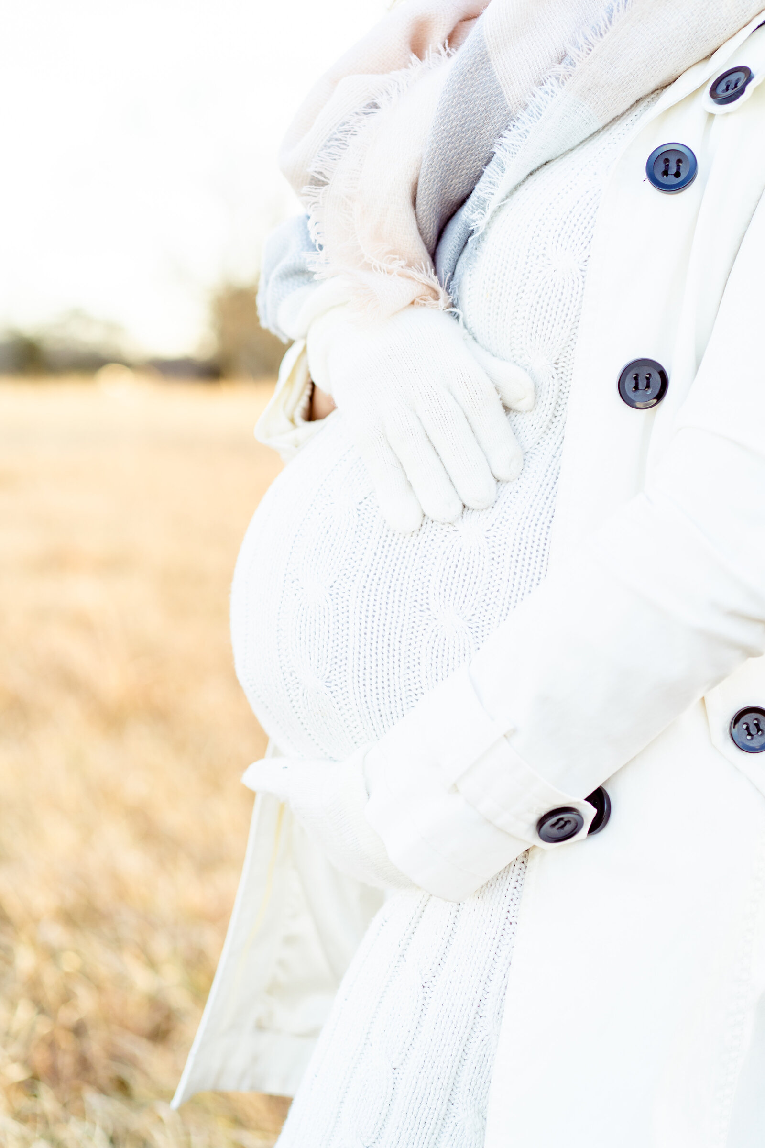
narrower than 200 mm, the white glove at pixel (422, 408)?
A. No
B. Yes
B
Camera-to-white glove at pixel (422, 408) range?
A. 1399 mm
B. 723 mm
B
